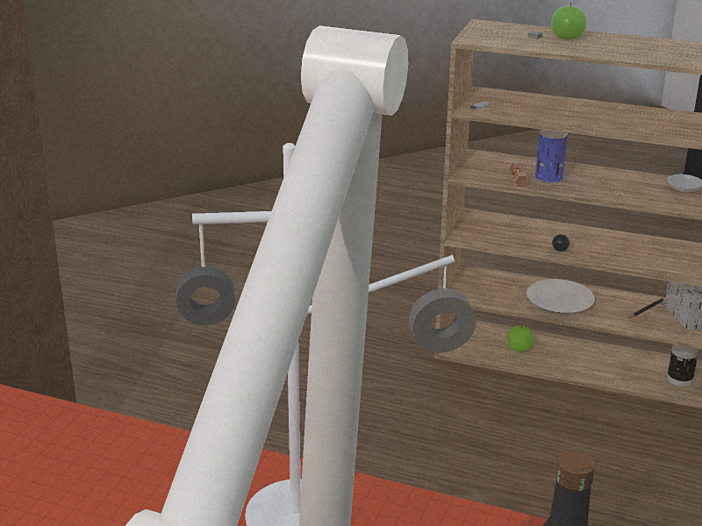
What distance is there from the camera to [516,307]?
2781 mm

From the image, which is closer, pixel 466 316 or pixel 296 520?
pixel 466 316

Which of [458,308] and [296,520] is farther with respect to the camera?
[296,520]

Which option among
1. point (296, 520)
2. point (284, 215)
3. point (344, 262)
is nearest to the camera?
point (284, 215)

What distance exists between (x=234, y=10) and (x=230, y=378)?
3048 mm

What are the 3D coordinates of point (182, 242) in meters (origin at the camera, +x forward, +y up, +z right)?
(3.464, 0.065, -0.532)

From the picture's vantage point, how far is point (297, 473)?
1.246 metres

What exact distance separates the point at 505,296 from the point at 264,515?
5.408 ft

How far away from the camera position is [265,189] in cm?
381.8

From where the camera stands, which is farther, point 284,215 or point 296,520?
point 296,520

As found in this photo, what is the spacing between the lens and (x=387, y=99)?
2.560 feet

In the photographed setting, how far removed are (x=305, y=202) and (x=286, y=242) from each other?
32 mm

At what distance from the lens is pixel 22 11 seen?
6.585ft

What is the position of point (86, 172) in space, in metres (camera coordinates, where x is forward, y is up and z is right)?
(3.570, 0.295, -0.859)

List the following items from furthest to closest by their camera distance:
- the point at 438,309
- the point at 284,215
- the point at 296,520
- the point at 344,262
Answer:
the point at 296,520 > the point at 438,309 > the point at 344,262 > the point at 284,215

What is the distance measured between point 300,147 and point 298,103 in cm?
310.9

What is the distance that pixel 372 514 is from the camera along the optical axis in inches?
50.97

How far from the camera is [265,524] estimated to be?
1.257 metres

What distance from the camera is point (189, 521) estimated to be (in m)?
0.616

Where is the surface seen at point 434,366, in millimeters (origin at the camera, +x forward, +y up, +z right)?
(2864, -269, 218)

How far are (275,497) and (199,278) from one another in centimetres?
33.7

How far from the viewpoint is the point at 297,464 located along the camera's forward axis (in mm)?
1240

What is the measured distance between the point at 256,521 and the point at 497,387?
5.232ft
